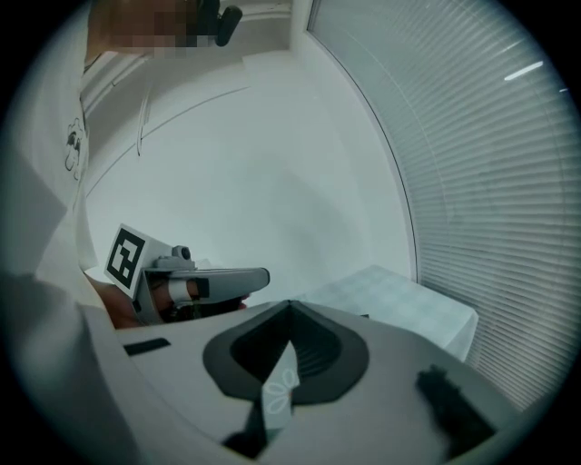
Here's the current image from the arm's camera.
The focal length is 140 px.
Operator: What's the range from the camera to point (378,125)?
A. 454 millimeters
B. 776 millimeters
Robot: A
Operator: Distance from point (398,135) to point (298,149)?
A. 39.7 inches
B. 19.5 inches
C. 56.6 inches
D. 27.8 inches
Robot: B
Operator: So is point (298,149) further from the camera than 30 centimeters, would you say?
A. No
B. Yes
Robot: B
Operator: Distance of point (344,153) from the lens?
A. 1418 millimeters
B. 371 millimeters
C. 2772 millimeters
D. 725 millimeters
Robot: D
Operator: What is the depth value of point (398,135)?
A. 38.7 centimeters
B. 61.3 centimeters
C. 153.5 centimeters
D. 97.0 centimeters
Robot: A
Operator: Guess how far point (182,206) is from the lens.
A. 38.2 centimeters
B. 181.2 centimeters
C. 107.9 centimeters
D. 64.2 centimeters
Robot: D
